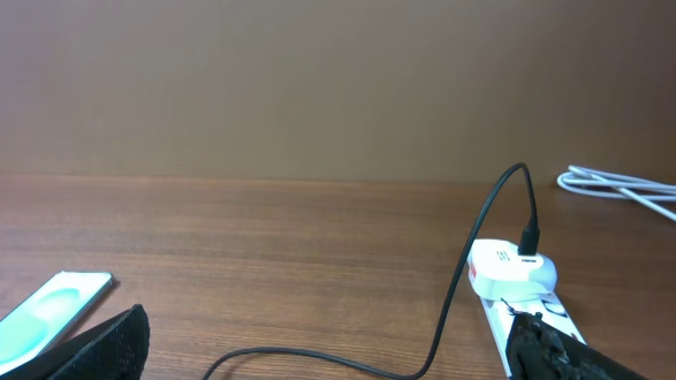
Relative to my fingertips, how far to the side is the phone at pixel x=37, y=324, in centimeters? 27.1 cm to the left or so.
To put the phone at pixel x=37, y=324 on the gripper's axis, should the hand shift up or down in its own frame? In the end effector's frame, pointing straight at the phone at pixel x=37, y=324 requires the gripper to move down.
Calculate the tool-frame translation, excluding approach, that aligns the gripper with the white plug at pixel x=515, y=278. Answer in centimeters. The gripper should go 16.1 cm to the right and 13.1 cm down.
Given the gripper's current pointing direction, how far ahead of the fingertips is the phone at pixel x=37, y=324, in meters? Roughly 0.187 m ahead of the tips.
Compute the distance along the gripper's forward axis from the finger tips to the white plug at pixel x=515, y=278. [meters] Roughly 0.193 m.
